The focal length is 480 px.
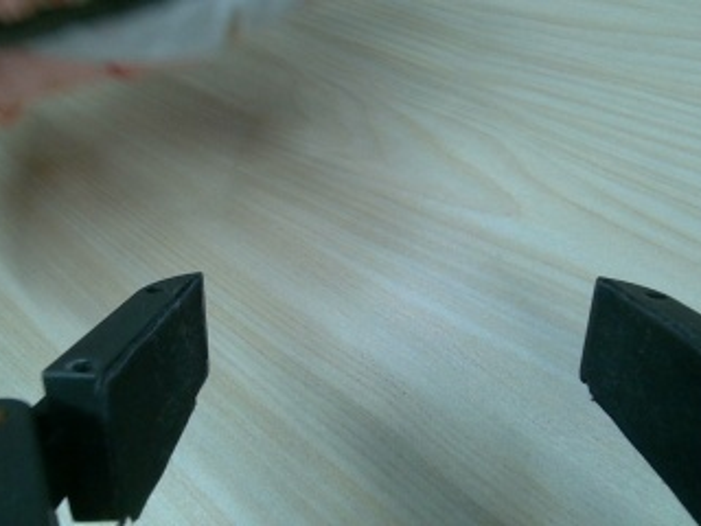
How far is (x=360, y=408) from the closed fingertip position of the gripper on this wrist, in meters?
0.04

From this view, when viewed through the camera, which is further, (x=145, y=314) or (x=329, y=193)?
(x=329, y=193)

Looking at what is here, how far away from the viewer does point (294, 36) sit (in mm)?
236

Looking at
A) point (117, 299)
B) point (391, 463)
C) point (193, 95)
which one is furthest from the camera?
point (193, 95)

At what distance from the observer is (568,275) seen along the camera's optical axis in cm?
15.2

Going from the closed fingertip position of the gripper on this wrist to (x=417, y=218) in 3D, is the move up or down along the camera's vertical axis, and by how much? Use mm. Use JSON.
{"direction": "up", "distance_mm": 23}

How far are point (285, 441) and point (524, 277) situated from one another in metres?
0.09

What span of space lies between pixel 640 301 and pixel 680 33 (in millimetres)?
189

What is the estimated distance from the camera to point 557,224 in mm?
163

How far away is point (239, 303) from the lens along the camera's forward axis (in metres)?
0.16

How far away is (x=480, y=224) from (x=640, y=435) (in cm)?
9.6

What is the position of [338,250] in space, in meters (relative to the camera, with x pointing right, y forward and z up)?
(-0.004, 0.167, 0.004)

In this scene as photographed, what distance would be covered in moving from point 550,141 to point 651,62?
0.06m

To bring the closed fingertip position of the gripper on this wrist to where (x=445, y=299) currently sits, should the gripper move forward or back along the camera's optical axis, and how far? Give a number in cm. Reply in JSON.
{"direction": "forward", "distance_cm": 4.0}

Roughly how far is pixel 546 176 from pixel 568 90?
48 millimetres

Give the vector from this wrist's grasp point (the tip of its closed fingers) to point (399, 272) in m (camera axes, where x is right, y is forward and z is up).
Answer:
(0.008, 0.047, 0.003)

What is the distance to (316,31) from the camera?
0.23 metres

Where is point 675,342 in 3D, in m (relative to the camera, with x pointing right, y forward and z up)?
(0.049, 0.072, -0.012)

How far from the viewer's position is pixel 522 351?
141 mm

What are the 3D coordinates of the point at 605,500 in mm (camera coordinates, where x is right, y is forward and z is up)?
(64, 119, -59)

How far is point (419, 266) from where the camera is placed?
0.525 feet

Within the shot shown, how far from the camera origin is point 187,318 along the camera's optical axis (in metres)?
0.09

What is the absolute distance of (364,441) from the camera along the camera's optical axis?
0.13 m

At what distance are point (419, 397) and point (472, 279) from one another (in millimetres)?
43

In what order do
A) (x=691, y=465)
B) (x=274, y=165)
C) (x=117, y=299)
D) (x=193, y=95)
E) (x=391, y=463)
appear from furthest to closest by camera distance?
(x=193, y=95) → (x=274, y=165) → (x=117, y=299) → (x=391, y=463) → (x=691, y=465)

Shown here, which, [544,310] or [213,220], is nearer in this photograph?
[544,310]

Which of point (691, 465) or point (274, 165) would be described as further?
point (274, 165)
